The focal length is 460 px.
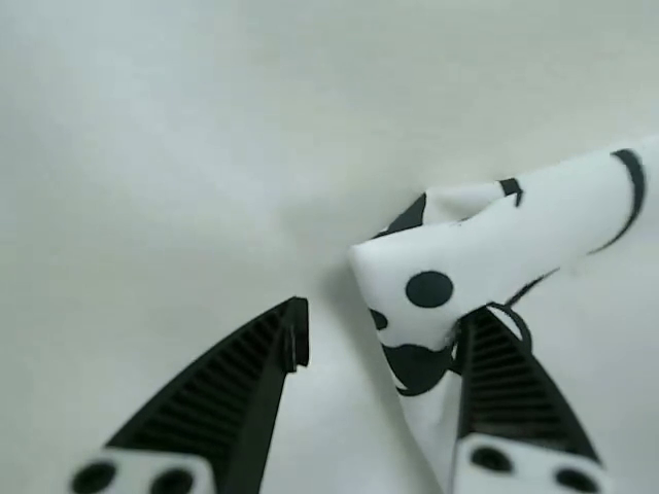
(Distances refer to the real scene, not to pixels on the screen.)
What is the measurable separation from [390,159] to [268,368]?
0.071m

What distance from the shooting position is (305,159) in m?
0.140

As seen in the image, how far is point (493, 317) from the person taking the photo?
4.52 inches

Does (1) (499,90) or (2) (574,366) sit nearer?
(1) (499,90)

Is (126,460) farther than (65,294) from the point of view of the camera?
No

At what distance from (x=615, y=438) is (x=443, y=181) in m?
0.109

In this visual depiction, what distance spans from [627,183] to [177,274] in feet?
0.457

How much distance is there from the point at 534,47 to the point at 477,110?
22 mm

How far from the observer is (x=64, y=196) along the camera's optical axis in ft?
0.483

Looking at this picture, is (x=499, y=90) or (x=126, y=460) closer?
(x=126, y=460)

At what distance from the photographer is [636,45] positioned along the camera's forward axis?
0.415 feet

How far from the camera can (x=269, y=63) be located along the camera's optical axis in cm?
13.3

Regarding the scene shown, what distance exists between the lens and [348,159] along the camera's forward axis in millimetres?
139

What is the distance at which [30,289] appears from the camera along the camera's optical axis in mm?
157

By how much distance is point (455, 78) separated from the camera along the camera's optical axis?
0.131 metres

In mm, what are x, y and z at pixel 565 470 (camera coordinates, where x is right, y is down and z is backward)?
(37, 35, -73)

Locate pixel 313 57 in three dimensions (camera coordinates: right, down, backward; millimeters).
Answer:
(-4, -54, -132)
